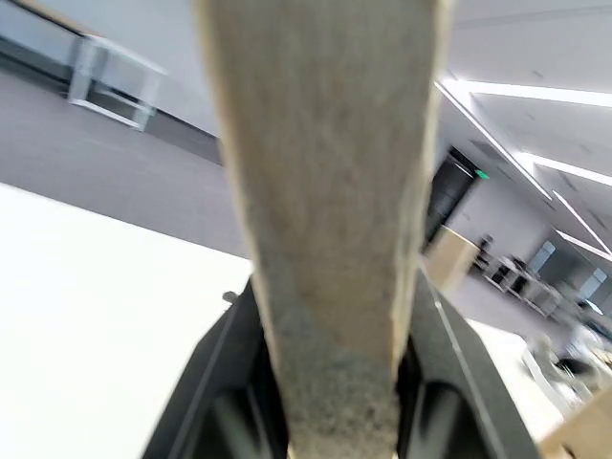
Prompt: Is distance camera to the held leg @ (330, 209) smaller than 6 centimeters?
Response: Yes

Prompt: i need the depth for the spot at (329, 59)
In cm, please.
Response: ~3.9 centimeters

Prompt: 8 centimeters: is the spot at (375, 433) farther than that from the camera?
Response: No

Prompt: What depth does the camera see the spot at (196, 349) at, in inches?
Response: ~2.4 inches

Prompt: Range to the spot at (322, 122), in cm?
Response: ~4.2 centimeters

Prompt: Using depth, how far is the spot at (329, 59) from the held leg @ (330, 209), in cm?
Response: ~2.1 centimeters

